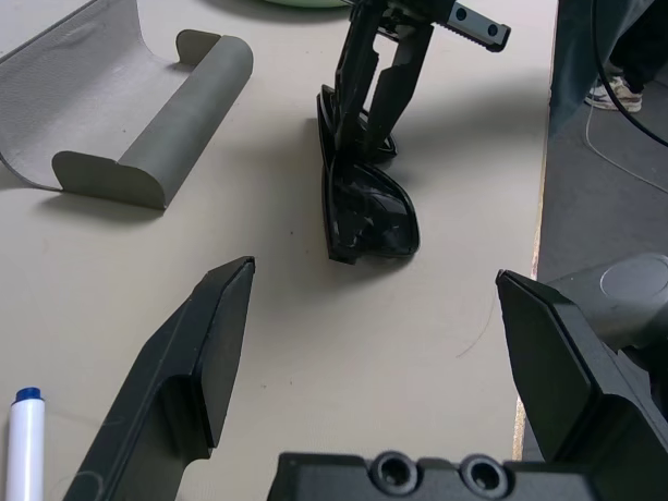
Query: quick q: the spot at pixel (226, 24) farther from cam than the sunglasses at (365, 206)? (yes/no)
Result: Yes
